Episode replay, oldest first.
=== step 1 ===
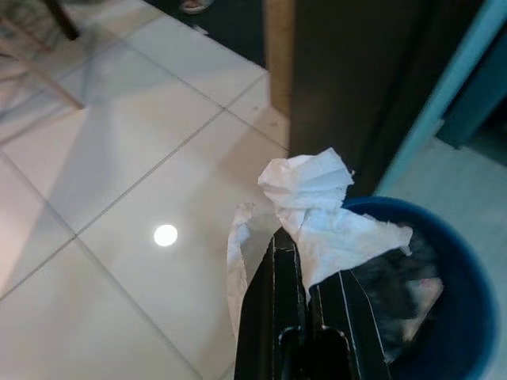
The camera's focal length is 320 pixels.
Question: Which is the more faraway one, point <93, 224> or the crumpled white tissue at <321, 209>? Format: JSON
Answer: {"value": "point <93, 224>"}

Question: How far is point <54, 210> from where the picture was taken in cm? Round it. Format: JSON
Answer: {"value_cm": 88}

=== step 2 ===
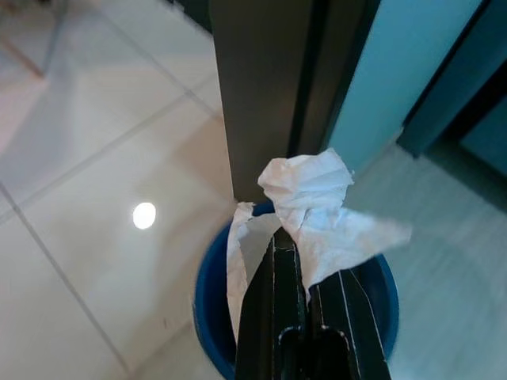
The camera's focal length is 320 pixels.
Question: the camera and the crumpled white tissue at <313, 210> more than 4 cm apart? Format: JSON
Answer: {"value": true}

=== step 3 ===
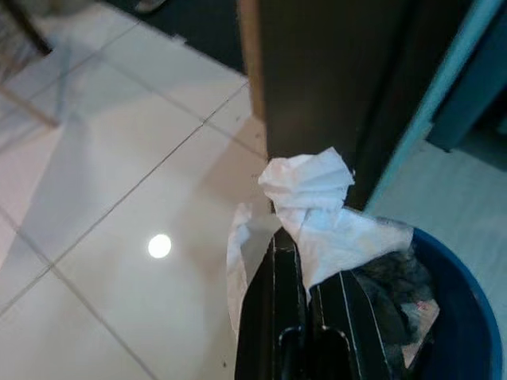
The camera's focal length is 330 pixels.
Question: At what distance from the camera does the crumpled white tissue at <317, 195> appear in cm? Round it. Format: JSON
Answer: {"value_cm": 9}

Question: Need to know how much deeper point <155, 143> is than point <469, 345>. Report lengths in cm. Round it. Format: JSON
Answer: {"value_cm": 50}

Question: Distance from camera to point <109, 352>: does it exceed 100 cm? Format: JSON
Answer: {"value": false}

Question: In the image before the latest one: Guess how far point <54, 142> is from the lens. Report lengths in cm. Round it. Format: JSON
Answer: {"value_cm": 91}

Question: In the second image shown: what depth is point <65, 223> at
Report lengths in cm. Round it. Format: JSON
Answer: {"value_cm": 82}

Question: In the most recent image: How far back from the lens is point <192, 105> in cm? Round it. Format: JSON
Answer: {"value_cm": 102}

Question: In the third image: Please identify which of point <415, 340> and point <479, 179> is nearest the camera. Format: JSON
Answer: {"value": "point <415, 340>"}

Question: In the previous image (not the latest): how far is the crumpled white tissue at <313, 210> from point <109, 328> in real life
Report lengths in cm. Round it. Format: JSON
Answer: {"value_cm": 78}

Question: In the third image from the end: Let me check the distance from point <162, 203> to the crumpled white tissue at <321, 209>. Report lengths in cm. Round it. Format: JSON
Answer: {"value_cm": 84}

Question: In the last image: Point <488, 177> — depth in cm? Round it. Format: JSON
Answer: {"value_cm": 85}

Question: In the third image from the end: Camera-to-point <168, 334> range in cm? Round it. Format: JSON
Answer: {"value_cm": 74}

